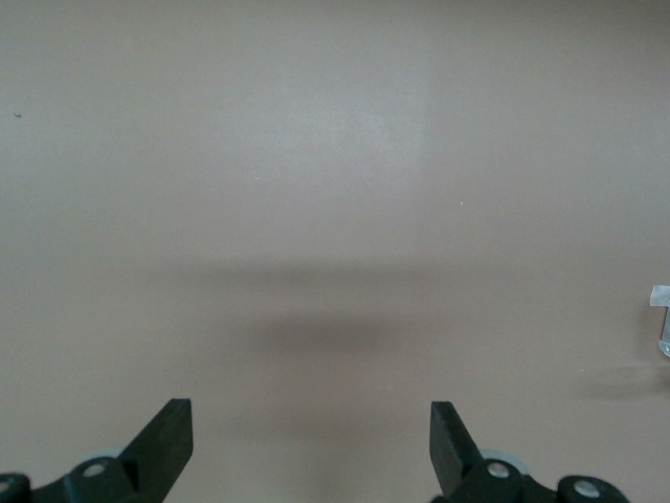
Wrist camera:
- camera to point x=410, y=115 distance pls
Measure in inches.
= 21
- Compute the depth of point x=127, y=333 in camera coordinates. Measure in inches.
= 22
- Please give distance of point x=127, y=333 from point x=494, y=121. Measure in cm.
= 58
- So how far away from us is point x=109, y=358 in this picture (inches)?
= 23
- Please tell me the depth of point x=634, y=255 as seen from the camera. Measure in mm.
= 568
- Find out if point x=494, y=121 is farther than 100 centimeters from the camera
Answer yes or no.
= no
